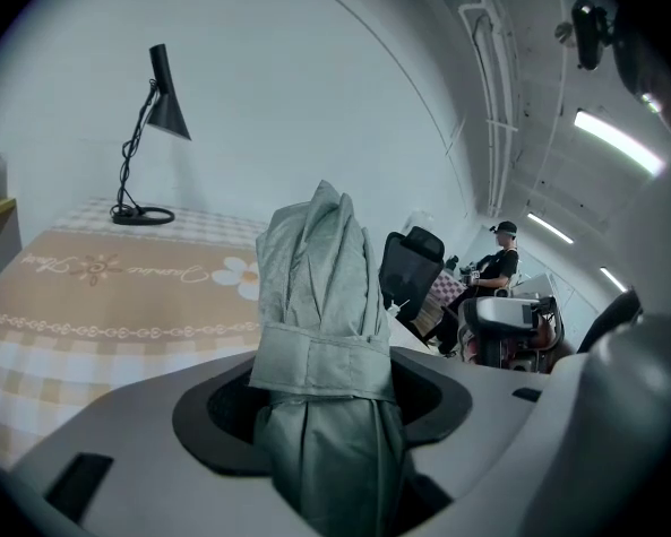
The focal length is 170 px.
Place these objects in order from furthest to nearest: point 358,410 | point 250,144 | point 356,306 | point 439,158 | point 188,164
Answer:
point 439,158
point 250,144
point 188,164
point 356,306
point 358,410

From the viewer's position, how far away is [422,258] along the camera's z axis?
4.052 ft

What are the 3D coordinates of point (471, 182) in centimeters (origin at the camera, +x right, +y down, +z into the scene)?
(256.4, -158.2, 253.8)

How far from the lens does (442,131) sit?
1.378 meters

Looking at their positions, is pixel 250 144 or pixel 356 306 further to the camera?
pixel 250 144

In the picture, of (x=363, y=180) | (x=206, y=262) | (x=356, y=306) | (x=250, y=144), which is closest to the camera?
(x=356, y=306)

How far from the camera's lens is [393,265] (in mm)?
1234

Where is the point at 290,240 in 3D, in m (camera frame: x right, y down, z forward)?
(-0.029, -0.018, 0.107)

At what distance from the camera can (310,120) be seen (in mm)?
719

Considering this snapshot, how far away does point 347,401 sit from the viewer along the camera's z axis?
2.78 inches

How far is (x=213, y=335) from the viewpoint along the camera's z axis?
0.725 ft

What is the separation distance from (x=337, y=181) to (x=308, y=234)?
3.547 feet

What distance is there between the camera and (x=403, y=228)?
186.8 centimetres

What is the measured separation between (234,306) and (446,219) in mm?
3198

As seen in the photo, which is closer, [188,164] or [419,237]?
[188,164]

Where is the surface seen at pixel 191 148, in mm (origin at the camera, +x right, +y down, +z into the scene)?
(-602, -509, 488)

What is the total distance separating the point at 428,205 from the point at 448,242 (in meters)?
1.787

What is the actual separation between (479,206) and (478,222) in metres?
0.636

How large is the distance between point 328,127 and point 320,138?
86 millimetres

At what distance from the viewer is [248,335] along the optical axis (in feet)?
0.840

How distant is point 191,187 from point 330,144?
0.778 m

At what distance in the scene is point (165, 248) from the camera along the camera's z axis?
313mm

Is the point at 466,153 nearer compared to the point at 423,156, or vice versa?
the point at 423,156
